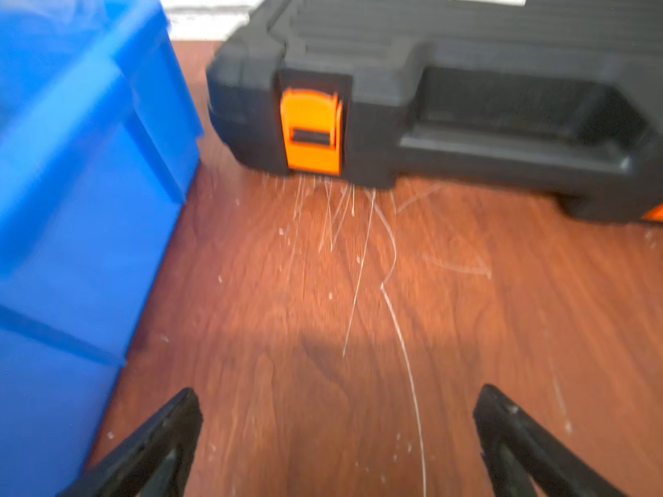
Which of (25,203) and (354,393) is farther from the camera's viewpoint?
(354,393)

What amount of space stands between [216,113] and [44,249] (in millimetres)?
115

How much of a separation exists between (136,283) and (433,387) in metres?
0.16

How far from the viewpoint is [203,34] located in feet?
1.18

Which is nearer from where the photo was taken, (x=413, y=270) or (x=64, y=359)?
(x=64, y=359)

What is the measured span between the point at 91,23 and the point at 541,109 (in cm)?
24.4

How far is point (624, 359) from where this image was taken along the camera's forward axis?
0.470 ft

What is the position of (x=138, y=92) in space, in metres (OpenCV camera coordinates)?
(-0.098, -0.075, 0.142)

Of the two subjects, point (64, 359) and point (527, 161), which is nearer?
point (64, 359)

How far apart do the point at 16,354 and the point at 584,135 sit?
0.28 metres

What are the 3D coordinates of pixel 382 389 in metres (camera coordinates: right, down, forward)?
(0.025, 0.066, 0.140)

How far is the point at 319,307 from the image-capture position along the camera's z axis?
163mm

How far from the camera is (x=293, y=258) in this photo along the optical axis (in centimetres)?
18.0

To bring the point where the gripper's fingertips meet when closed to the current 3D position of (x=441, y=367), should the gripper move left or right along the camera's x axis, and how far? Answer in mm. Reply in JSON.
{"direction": "right", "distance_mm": 56}

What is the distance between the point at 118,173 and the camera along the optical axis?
130mm

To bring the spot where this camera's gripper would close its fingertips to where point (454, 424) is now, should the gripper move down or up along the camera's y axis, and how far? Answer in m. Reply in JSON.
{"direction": "down", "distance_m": 0.029}

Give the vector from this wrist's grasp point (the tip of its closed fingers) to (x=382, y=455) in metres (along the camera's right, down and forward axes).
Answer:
(0.022, 0.038, 0.030)

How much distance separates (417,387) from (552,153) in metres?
0.14

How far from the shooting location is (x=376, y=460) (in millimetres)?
125

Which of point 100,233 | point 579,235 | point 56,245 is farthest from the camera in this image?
point 579,235

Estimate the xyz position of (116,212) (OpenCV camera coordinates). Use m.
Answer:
(-0.100, -0.016, 0.131)

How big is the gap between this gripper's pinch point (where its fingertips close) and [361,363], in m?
0.05

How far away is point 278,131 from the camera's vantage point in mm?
172

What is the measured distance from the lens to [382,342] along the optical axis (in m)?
0.15

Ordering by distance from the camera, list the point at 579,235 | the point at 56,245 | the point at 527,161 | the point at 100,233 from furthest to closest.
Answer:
1. the point at 579,235
2. the point at 527,161
3. the point at 100,233
4. the point at 56,245

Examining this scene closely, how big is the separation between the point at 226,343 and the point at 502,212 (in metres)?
0.20

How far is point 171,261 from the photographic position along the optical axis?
0.591ft
